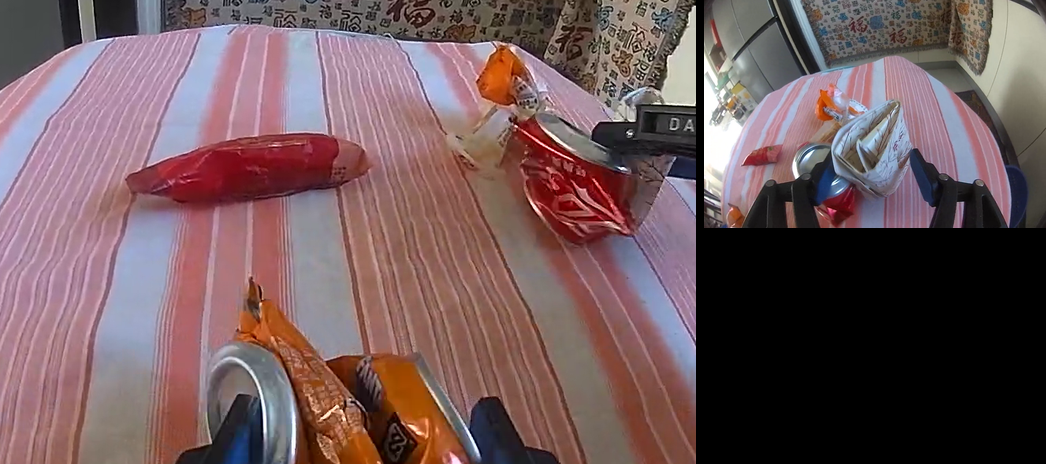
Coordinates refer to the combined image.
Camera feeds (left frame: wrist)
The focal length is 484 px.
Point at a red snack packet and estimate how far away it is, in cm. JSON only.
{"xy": [249, 169], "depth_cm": 23.4}
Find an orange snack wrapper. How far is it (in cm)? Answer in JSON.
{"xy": [332, 401], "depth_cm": 10.7}
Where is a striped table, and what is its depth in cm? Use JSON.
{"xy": [60, 284], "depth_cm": 19.8}
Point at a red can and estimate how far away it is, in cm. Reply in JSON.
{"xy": [572, 189], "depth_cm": 24.1}
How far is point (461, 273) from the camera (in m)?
0.23
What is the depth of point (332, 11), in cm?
96.6
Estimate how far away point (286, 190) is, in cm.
24.9
